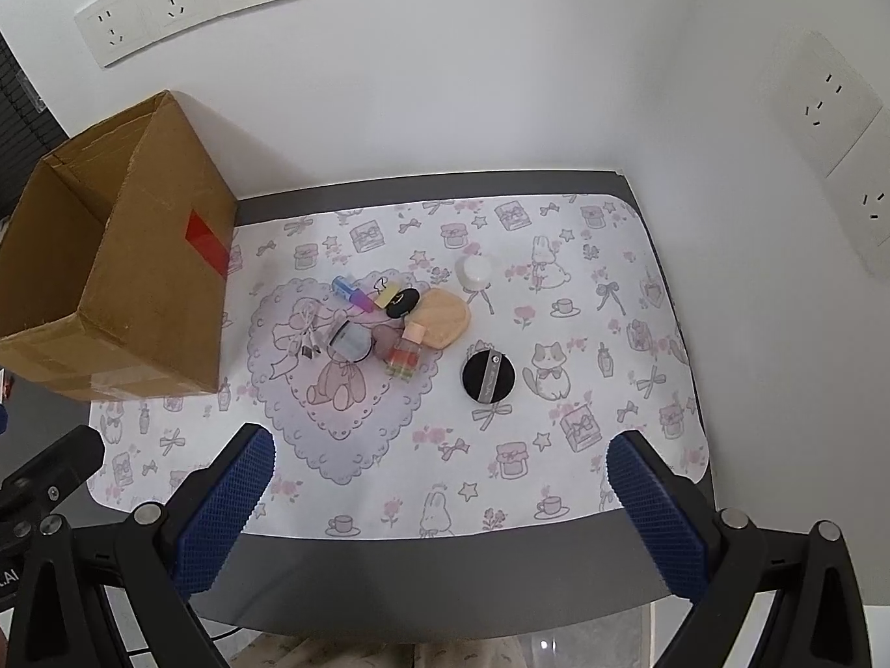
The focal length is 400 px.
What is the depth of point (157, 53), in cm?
28.2
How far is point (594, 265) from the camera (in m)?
0.472
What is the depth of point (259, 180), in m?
0.507
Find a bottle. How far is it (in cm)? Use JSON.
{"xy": [403, 360], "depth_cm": 40.3}
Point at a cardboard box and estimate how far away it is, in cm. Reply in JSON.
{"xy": [103, 301], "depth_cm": 23.5}
